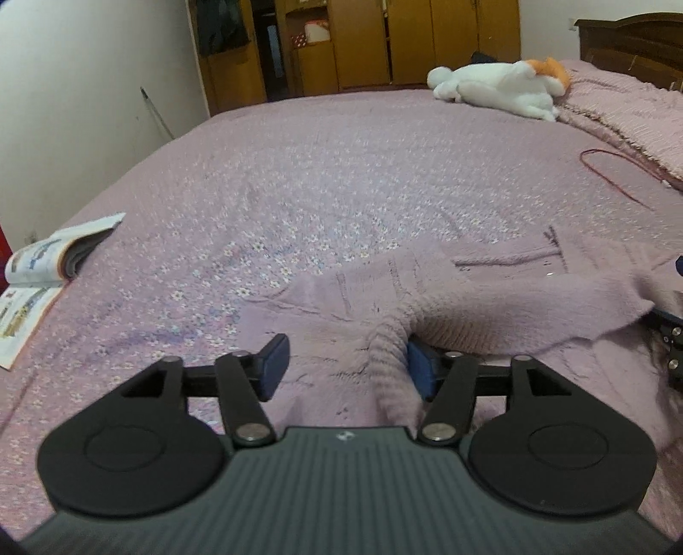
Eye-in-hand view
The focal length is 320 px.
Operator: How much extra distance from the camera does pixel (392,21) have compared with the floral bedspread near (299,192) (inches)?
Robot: Pixel (392,21) is 62.0 in farther back.
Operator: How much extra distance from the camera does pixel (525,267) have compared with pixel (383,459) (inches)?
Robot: Pixel (525,267) is 8.7 in farther back.
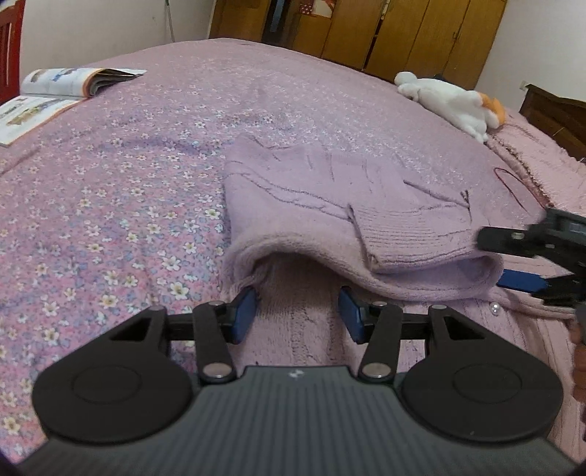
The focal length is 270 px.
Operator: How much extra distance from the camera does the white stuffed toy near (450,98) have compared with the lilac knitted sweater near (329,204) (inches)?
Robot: The white stuffed toy near (450,98) is 26.5 in farther back.
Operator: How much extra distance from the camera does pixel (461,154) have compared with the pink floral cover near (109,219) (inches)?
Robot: Pixel (461,154) is 16.3 in farther back.
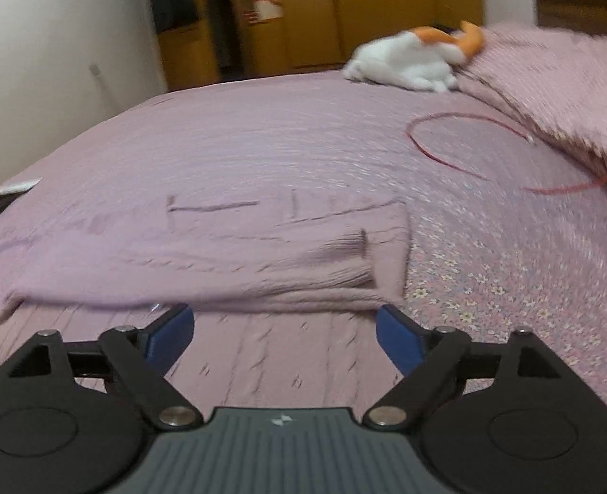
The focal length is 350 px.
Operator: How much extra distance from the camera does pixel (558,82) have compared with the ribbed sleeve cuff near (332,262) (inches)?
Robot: Pixel (558,82) is 9.8 in farther back.
